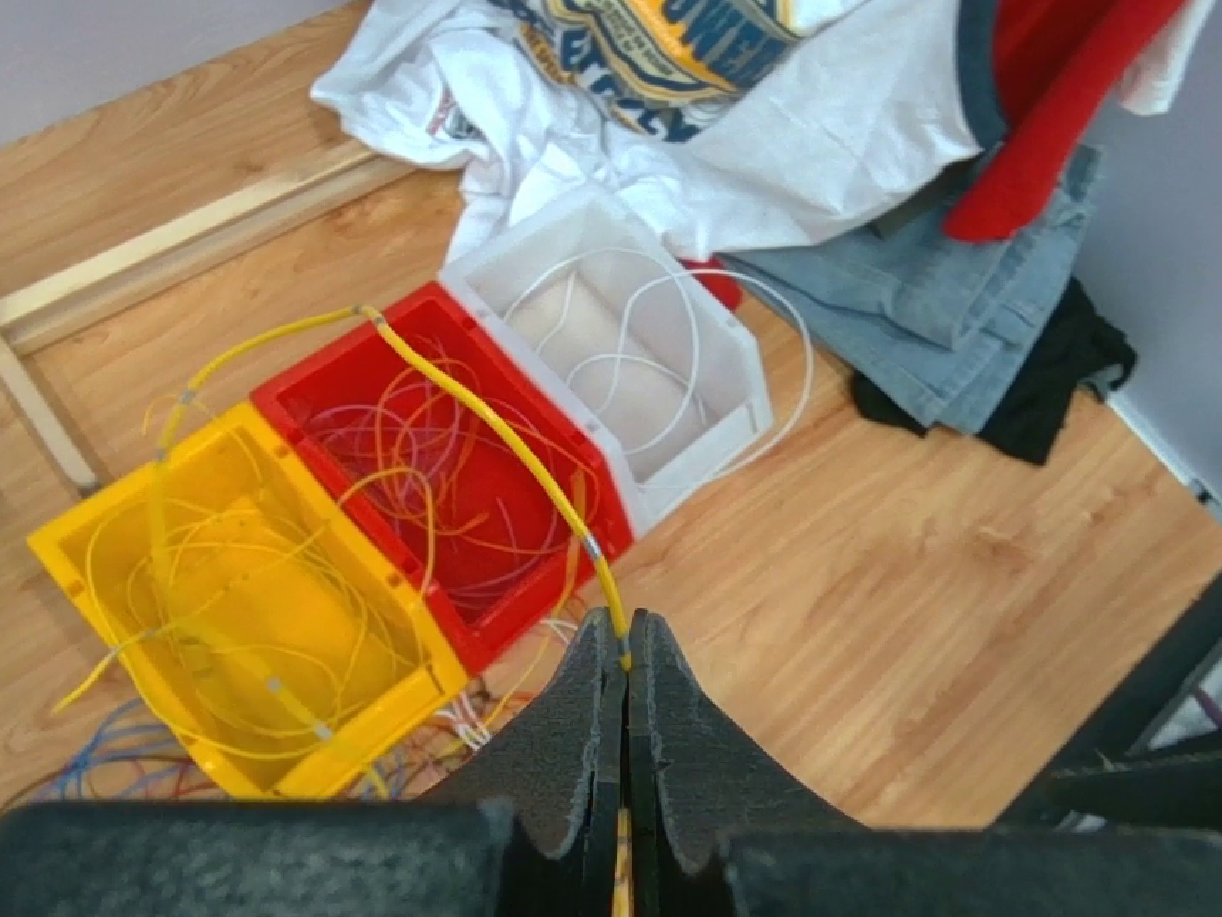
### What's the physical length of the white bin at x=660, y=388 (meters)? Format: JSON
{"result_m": 0.185}

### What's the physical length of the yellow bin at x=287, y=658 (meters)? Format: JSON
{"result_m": 0.181}

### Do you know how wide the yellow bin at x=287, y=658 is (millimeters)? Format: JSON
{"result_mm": 120}

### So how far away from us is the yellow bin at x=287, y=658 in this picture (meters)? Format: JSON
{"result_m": 0.499}

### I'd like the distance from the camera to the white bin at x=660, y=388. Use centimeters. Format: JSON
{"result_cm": 60.2}

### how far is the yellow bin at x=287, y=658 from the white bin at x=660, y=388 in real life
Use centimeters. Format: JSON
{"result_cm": 28.0}

